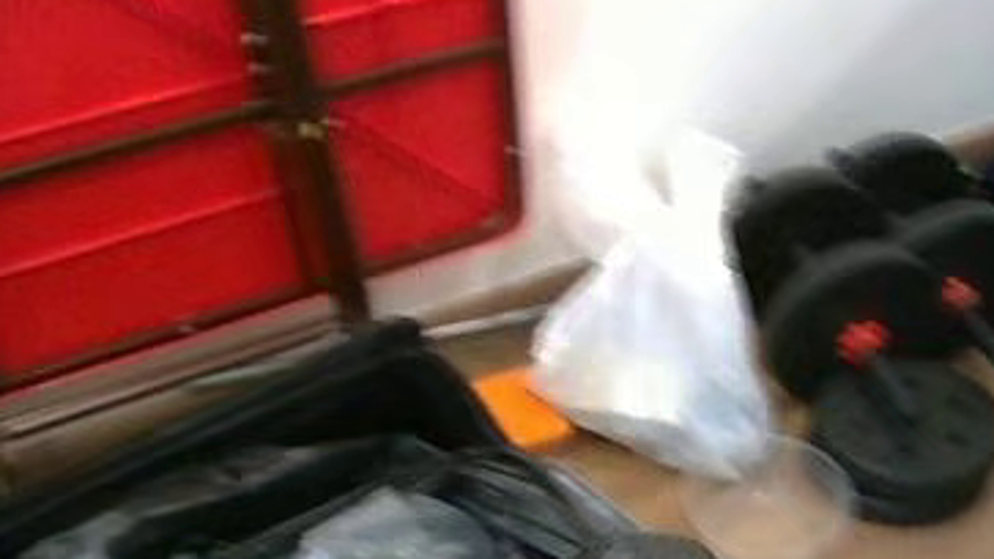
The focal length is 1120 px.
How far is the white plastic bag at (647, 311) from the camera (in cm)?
121.4
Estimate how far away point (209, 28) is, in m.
0.995
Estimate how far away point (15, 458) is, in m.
1.146
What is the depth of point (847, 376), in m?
1.231
